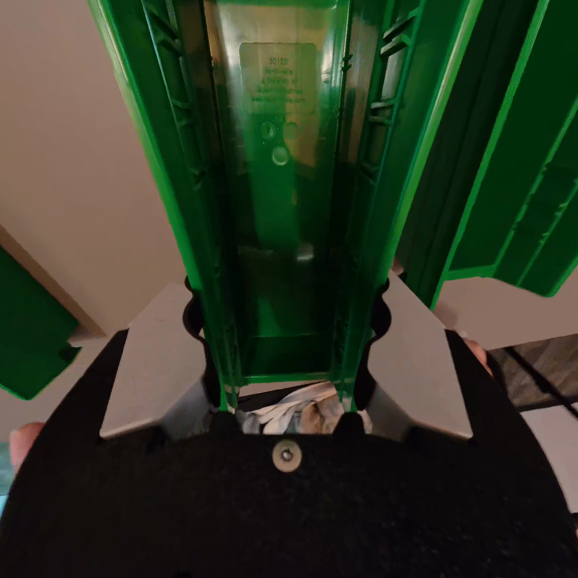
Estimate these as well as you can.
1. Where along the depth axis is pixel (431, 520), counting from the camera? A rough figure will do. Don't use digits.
Four centimetres
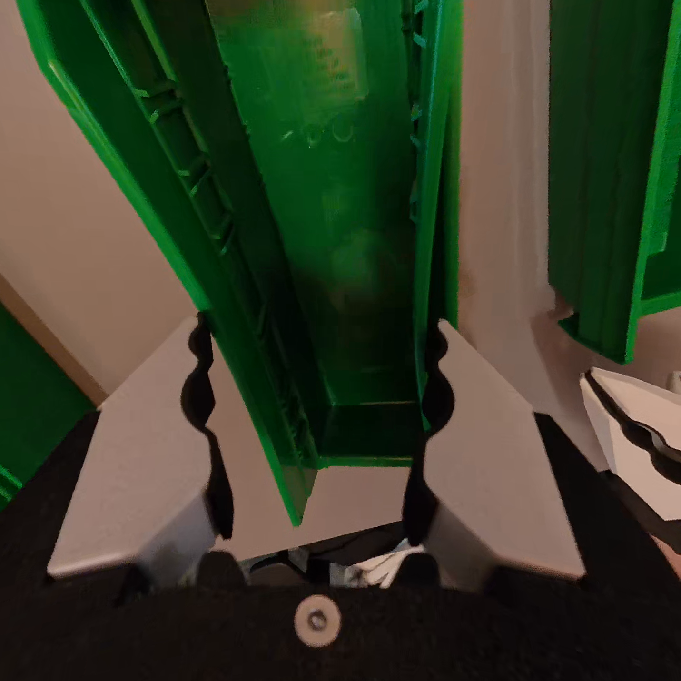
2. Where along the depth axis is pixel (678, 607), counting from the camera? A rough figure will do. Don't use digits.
Six centimetres
